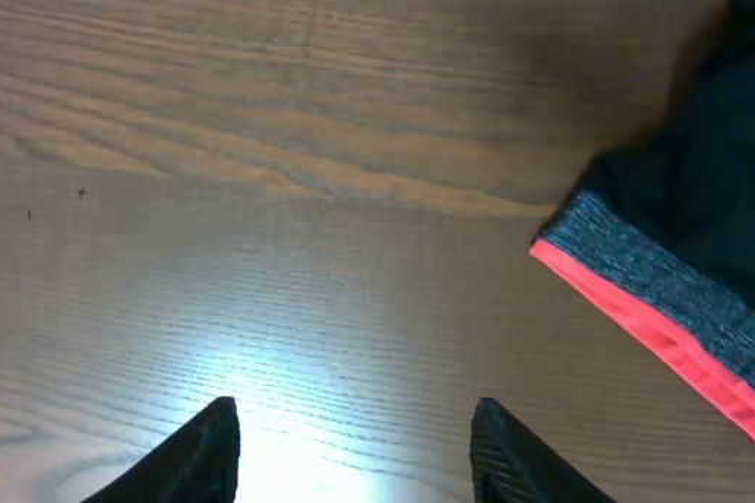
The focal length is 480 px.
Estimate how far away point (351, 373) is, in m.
0.298
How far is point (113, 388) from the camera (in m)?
0.309
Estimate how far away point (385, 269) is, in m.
0.293
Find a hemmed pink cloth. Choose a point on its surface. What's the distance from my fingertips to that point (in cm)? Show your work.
Where the fingertips would meet: at (354, 435), depth ≈ 9.5 cm
Hemmed pink cloth: at (647, 323), depth ≈ 27.5 cm
Ahead = object depth − fingertip depth = 27.5 − 9.5 = 18.0 cm
Right of the fingertips ≈ 17.1 cm
Down from the fingertips ≈ 0.2 cm
Straight-line distance = √(ahead² + right² + down²) = √(18.0² + 17.1² + 0.2²) = 24.8 cm
